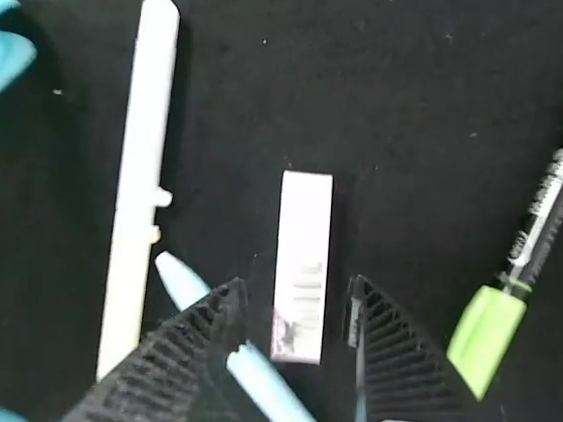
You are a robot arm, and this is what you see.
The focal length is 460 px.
Q1. depth of the white eraser
Reply in plain English.
A1. The z-distance from the camera to the white eraser is 0.156 m.

Q2. width of the white eraser? Reply in plain English.
A2. The estimated width of the white eraser is 0.018 m.

Q3. Check the length of the white eraser. Reply in plain English.
A3. The true length of the white eraser, not its pixel size, is 0.065 m.

Q4. Now find how far the white pen near column 140, row 192 is from the white eraser near column 303, row 252. Reply in plain English.
A4. As the crow flies, the white eraser to the white pen is 0.060 m.

